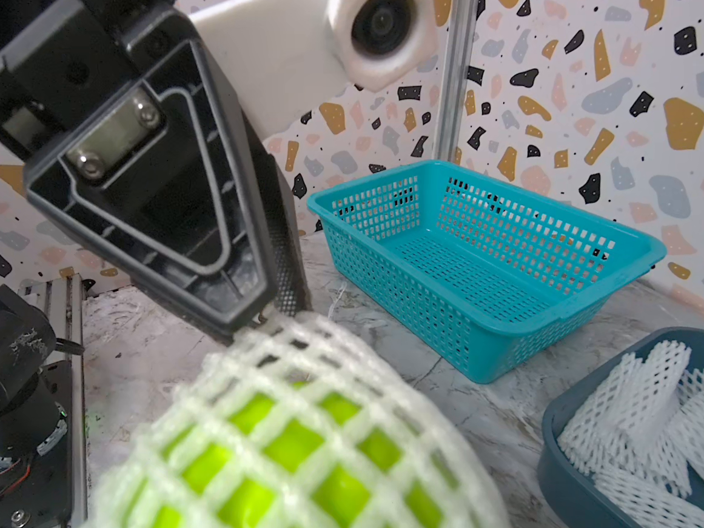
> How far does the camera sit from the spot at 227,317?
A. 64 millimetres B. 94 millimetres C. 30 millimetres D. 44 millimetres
B
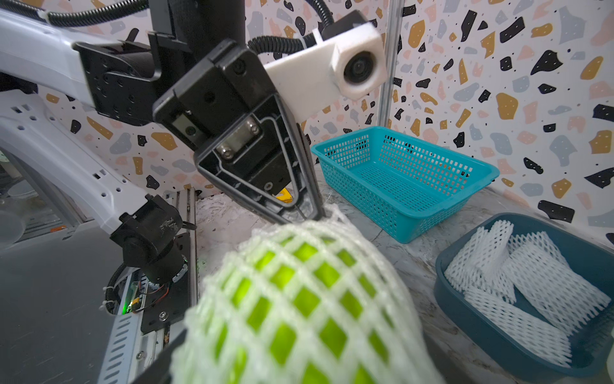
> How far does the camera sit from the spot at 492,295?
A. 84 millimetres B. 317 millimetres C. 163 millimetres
B
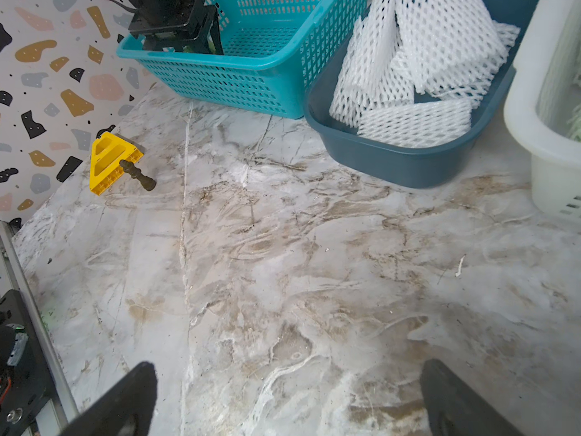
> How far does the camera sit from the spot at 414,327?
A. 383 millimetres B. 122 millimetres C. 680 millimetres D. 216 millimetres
D
